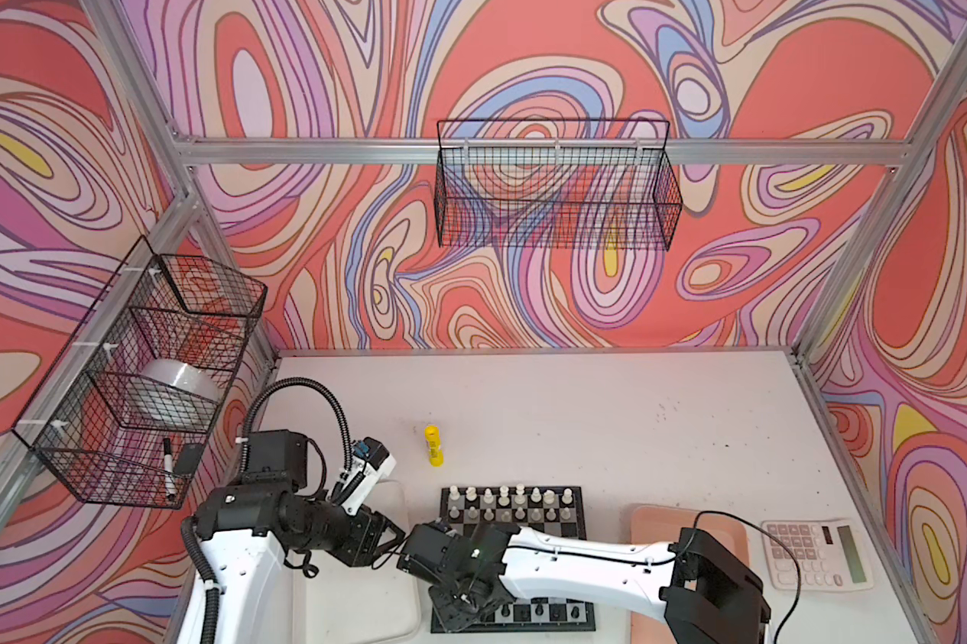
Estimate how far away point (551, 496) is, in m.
0.97
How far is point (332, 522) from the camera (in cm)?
65.0
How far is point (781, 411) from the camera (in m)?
1.14
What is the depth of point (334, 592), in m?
0.89
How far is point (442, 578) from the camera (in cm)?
65.2
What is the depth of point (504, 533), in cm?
61.6
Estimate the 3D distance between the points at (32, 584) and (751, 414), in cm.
116.8
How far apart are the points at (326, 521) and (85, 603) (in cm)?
38.2
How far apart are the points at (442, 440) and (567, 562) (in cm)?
58.7
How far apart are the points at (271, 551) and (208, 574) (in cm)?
5.5
